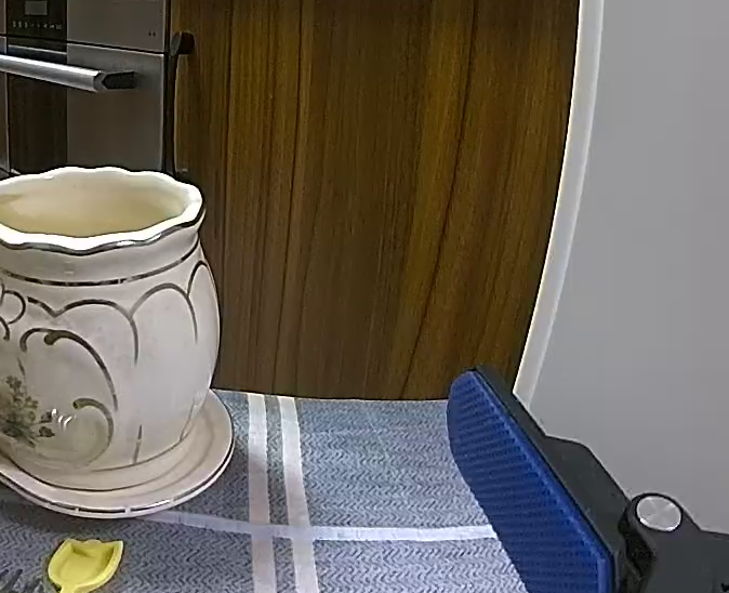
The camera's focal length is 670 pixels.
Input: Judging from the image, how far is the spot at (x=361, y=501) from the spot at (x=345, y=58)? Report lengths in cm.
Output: 32.9 cm
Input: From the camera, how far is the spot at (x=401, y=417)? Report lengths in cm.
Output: 32.8 cm
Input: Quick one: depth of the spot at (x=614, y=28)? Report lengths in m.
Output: 0.253 m
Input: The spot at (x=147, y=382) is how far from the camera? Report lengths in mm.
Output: 200 mm
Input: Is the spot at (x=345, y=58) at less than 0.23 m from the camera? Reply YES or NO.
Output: NO
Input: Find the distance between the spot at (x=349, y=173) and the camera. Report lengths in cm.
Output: 50.1 cm
